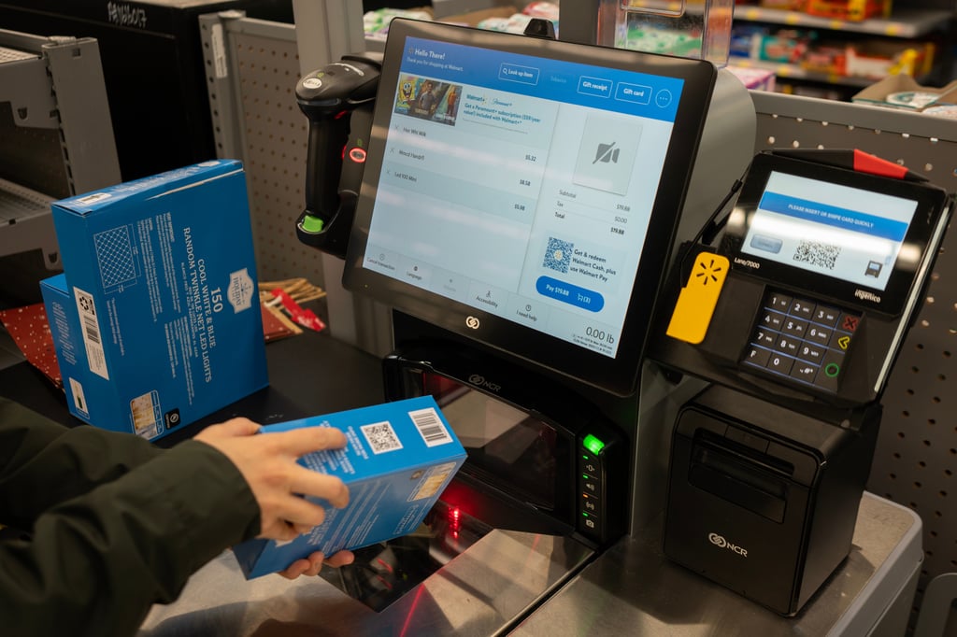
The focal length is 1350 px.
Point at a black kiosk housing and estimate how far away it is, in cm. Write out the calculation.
Position in the image: (522, 247)
Edge pixels: (488, 34), (576, 546)
Span in pixels = sqrt((576 - 488)^2 + (546 - 34)^2) = 520 px
Actual span: about 49.6 cm
Distance from the camera = focal length * actual span / span in pixels = 1350 * 49.6 / 520 = 128.8 cm
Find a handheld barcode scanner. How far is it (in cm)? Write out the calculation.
Position in the image: (330, 133)
Edge pixels: (322, 249), (349, 54)
Span in pixels = sqrt((349 - 322)^2 + (249 - 54)^2) = 197 px
Actual span: about 21.3 cm
Distance from the camera = focal length * actual span / span in pixels = 1350 * 21.3 / 197 = 146.0 cm
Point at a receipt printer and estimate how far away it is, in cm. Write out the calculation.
Position in the image: (764, 492)
Edge pixels: (713, 579), (819, 410)
Span in pixels = sqrt((819 - 713)^2 + (579 - 410)^2) = 199 px
Actual span: about 17.6 cm
Distance from the camera = focal length * actual span / span in pixels = 1350 * 17.6 / 199 = 119.4 cm
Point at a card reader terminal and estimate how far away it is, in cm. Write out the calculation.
Position in the image: (806, 281)
Edge pixels: (677, 367), (941, 190)
Span in pixels = sqrt((941 - 677)^2 + (367 - 190)^2) = 318 px
Actual span: about 26.7 cm
Distance from the camera = focal length * actual span / span in pixels = 1350 * 26.7 / 318 = 113.3 cm
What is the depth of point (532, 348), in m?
1.268
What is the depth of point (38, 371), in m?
1.636
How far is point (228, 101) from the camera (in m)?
1.909
